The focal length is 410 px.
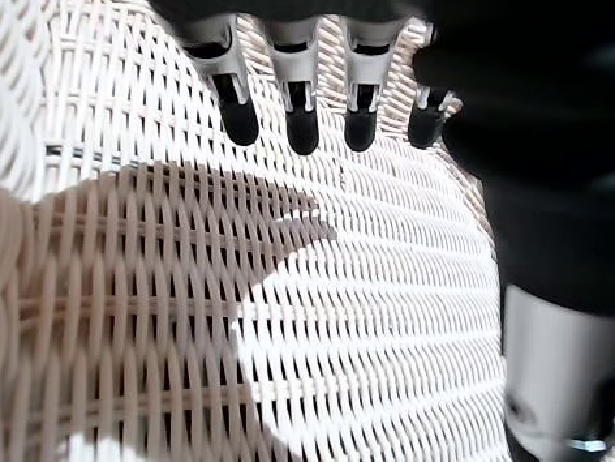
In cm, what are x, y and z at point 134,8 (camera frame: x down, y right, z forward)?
(-9.2, -7.2, 17.7)

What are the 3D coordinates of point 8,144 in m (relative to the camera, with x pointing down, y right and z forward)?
(-0.020, -0.071, 0.099)

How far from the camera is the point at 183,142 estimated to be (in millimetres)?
165

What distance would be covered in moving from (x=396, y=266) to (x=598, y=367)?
0.15m

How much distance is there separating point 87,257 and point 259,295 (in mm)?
59

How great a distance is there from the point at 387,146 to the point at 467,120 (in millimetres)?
218

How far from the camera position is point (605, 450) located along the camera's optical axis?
2.91 inches

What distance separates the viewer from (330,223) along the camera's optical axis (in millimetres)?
199

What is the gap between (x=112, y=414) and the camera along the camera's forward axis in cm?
9.6

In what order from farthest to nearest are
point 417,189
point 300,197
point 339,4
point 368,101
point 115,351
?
point 417,189
point 300,197
point 368,101
point 115,351
point 339,4

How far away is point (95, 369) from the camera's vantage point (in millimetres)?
100

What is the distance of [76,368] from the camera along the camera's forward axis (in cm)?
9.7

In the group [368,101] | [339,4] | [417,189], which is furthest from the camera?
[417,189]

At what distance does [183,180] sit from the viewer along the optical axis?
15.4cm

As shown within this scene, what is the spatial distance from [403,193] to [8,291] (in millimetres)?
207

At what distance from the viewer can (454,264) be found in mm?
250

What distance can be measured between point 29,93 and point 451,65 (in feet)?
0.37

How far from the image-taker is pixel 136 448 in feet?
0.31

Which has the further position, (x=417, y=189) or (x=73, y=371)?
(x=417, y=189)

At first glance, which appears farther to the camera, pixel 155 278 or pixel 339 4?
pixel 155 278

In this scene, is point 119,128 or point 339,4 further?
point 119,128

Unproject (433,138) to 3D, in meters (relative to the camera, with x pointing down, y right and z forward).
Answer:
(-0.036, 0.050, 0.165)

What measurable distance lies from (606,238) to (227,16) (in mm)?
85
